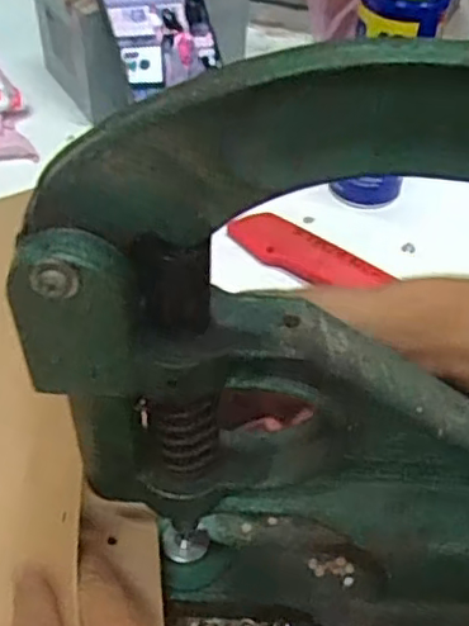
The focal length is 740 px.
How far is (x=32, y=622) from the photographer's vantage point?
233mm

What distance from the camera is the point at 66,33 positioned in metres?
0.584

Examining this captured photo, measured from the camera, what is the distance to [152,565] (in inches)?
11.50

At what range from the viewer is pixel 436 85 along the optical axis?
6.48 inches

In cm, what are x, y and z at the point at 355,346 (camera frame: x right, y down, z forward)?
(3.7, 1.1, 22.9)

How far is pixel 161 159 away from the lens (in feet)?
0.580

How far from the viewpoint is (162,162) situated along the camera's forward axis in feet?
0.581

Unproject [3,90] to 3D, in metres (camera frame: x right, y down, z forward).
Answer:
(-0.177, -0.166, 0.598)

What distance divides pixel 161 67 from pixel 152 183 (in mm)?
403

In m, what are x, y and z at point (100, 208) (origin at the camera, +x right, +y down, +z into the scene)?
(-0.033, -0.025, 0.186)

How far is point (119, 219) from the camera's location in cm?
18.8

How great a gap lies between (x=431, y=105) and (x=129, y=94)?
0.417 metres

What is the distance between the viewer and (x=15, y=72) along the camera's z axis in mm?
639

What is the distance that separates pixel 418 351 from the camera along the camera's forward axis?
313mm

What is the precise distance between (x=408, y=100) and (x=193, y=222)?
56 mm

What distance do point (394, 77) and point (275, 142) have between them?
0.028 meters

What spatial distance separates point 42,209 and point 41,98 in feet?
1.536

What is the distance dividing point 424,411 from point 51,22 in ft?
1.623
